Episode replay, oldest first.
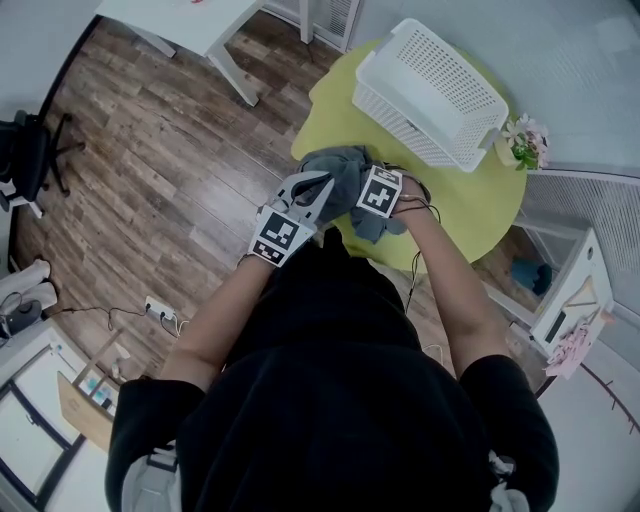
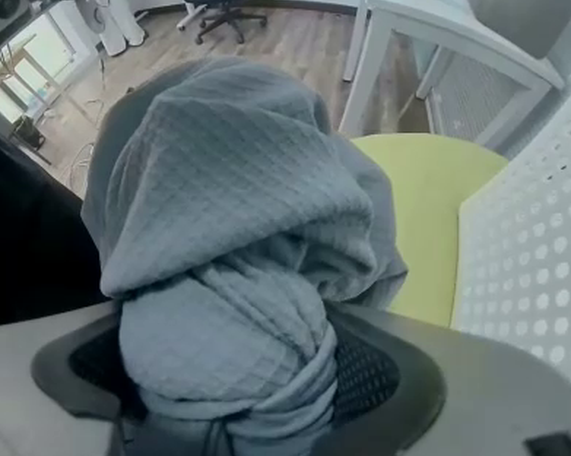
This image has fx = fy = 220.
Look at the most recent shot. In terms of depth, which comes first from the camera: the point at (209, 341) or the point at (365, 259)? point at (209, 341)
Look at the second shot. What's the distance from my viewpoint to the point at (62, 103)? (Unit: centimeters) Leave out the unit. 114.0
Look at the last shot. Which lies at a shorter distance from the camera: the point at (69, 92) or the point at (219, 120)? point at (219, 120)
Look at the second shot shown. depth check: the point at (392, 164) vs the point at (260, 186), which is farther point at (392, 164)
